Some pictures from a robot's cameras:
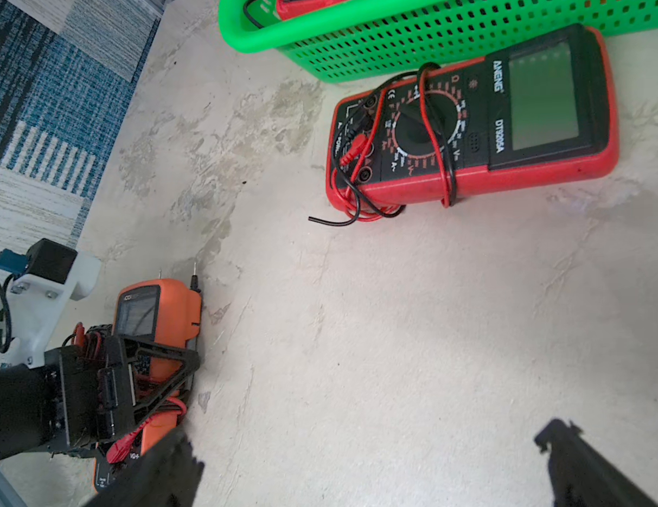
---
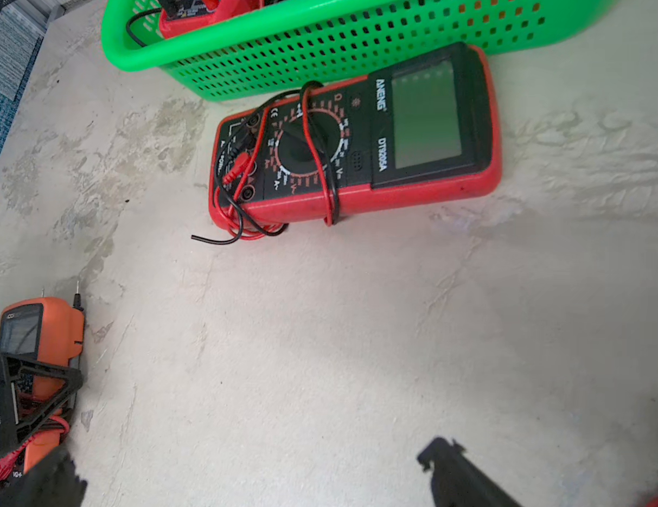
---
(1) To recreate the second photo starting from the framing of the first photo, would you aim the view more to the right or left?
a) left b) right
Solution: b
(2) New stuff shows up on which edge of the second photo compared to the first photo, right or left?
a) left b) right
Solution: b
